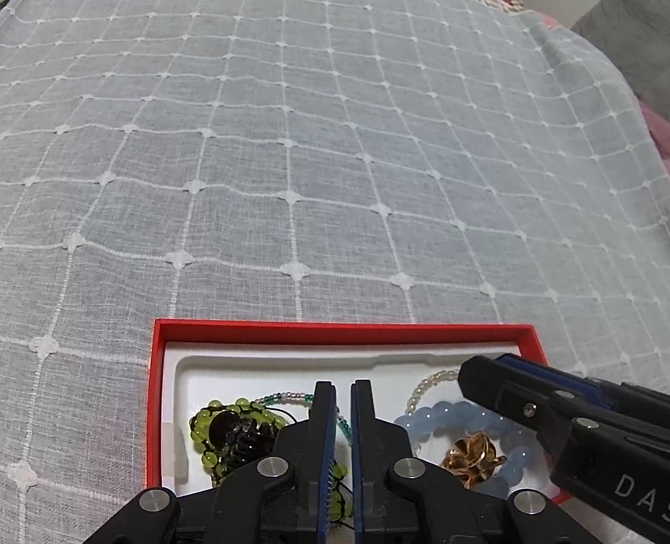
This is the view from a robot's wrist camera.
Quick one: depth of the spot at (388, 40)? 53cm.
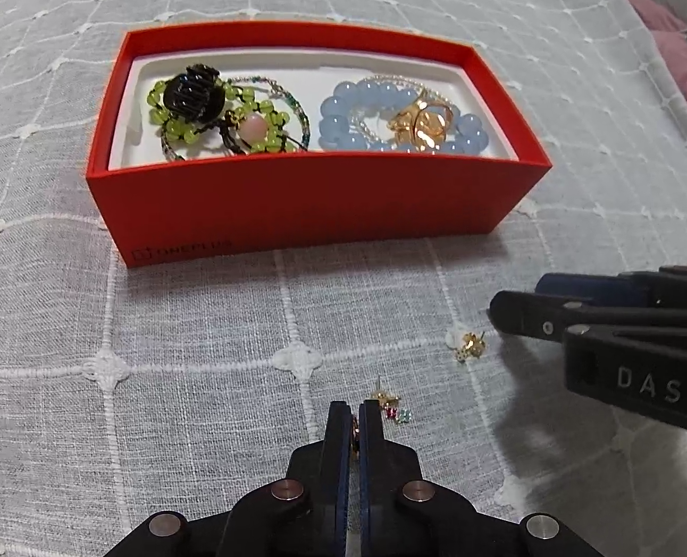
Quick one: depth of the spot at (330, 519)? 7cm.
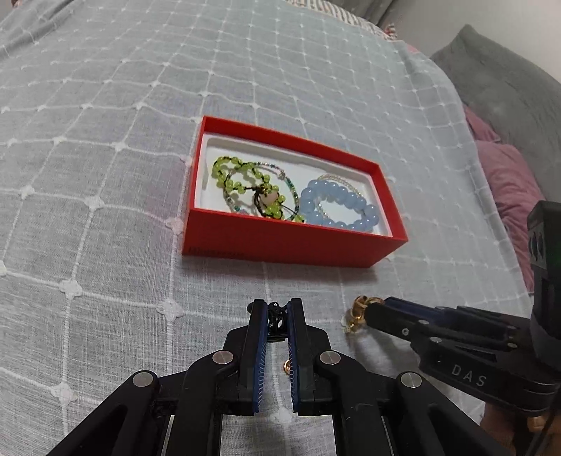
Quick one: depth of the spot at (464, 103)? 92cm.
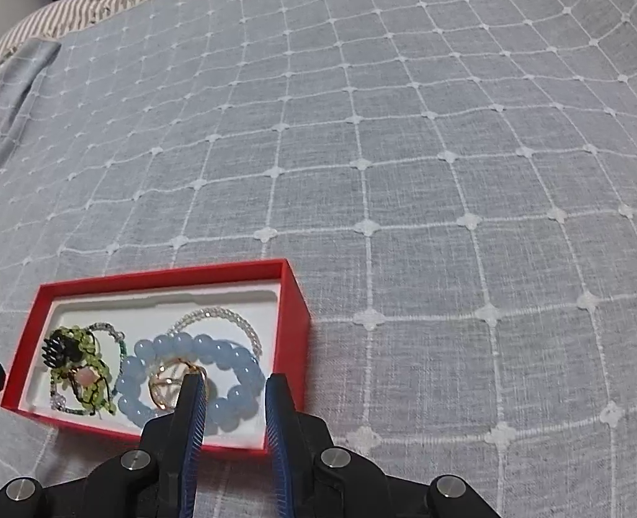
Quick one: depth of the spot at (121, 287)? 21cm.
